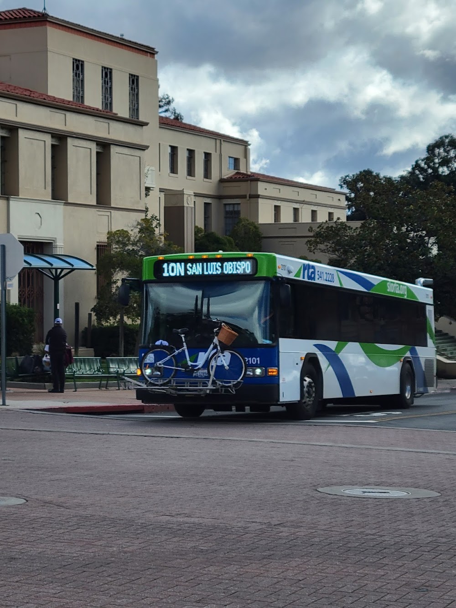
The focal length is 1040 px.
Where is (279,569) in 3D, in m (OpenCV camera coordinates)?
(0.33, 1.71, 6.68)

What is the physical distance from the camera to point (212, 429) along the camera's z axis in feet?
56.2

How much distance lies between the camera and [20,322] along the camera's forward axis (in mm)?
34906

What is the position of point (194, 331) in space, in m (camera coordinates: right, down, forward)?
(-0.59, 0.49, 18.36)

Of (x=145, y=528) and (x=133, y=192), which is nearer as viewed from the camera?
(x=145, y=528)

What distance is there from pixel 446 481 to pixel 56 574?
5600mm

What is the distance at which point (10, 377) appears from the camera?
2878 cm

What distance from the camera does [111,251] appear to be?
4153 centimetres

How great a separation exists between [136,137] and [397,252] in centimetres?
1239

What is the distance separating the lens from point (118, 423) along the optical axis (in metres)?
17.9

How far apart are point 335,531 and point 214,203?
69481 mm

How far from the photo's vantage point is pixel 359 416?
21484 mm

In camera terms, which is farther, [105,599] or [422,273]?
[422,273]

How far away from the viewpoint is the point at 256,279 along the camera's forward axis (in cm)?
1830

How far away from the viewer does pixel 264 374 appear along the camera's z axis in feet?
59.1

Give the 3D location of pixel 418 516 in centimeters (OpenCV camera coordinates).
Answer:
(161, 180, 878)

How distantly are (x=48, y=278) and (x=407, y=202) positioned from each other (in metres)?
15.5

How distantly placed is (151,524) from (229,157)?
72.1 metres

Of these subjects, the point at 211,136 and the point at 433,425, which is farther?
the point at 211,136

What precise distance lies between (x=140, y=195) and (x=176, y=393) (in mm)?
27789

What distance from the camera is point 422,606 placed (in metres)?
5.80

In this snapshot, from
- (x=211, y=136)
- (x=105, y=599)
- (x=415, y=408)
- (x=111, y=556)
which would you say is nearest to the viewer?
(x=105, y=599)

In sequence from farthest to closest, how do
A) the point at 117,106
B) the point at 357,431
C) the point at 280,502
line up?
the point at 117,106, the point at 357,431, the point at 280,502
